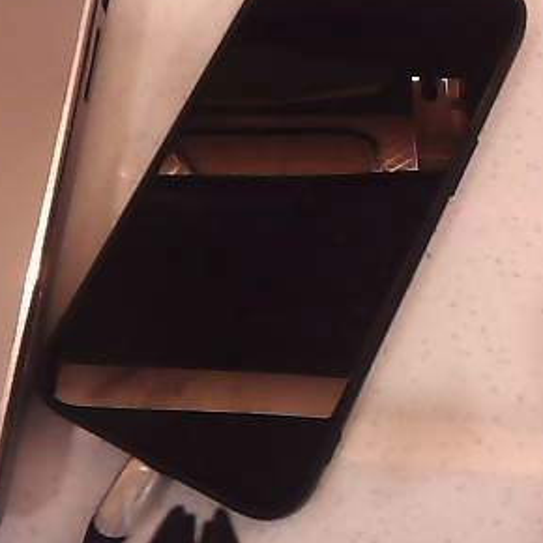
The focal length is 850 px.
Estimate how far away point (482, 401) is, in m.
0.215
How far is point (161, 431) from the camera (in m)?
0.215
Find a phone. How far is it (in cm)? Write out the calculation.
Pixel: (220, 334)
Edges: (163, 144), (413, 269)
Apparent size = sqrt((413 - 163)^2 + (269 - 144)^2) = 280 px
Physical size ≈ 8.0 cm
Distance from the camera = focal length * physical size / apparent size = 850 * 8.0 / 280 = 24.3 cm
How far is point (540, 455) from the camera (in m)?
0.208
